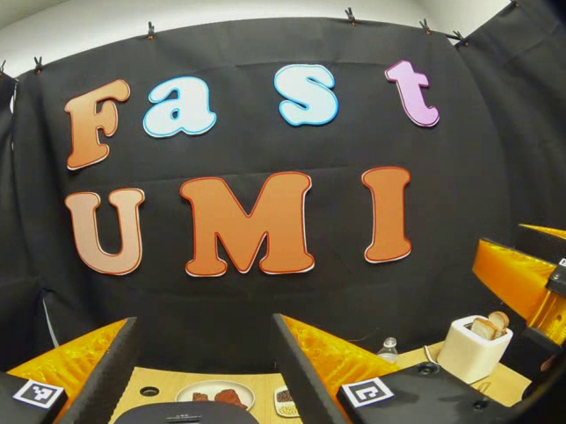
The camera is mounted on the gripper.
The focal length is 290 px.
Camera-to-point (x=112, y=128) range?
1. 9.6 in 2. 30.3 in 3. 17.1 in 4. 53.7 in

2. 30.3 in

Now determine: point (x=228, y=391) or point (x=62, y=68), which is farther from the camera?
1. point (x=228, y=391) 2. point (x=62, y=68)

2. point (x=62, y=68)

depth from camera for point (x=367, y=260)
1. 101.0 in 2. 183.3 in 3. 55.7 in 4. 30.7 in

4. 30.7 in

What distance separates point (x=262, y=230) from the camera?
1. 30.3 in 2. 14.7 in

1. 30.3 in

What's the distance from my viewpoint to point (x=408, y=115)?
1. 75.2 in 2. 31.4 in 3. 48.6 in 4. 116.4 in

2. 31.4 in

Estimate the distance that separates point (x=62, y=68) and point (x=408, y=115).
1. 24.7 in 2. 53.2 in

2. 53.2 in

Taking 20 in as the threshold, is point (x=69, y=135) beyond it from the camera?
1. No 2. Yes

2. Yes

